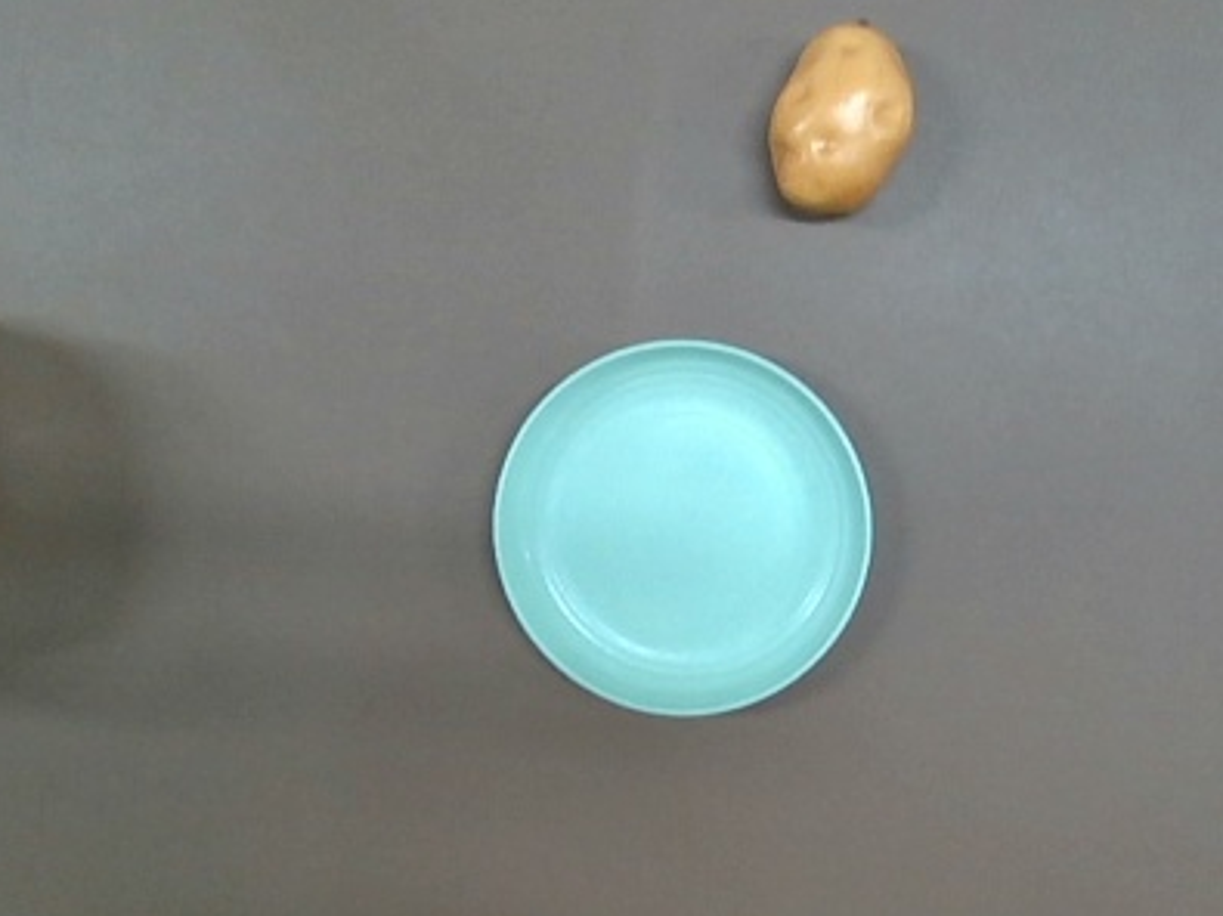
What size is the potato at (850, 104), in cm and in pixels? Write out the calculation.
Physical size: about 9.3 cm
Edge pixels: (795, 208), (888, 36)
Size in pixels = sqrt((888 - 795)^2 + (208 - 36)^2) = 196 px
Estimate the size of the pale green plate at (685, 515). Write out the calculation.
Physical size: about 19.8 cm
Edge pixels: (549, 394), (816, 661)
Size in pixels = sqrt((816 - 549)^2 + (661 - 394)^2) = 378 px
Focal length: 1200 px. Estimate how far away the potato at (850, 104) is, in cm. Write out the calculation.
Distance from the camera = focal length * physical size / size in pixels = 1200 * 9.3 / 196 = 56.9 cm
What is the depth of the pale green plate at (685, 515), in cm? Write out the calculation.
Distance from the camera = focal length * physical size / size in pixels = 1200 * 19.8 / 378 = 62.9 cm
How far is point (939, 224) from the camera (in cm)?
62.7
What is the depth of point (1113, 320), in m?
0.63
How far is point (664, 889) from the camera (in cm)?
67.4
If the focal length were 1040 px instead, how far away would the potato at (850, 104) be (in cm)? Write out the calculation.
Distance from the camera = focal length * physical size / size in pixels = 1040 * 9.3 / 196 = 49.3 cm
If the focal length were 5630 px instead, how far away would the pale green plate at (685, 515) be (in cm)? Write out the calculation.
Distance from the camera = focal length * physical size / size in pixels = 5630 * 19.8 / 378 = 294.9 cm
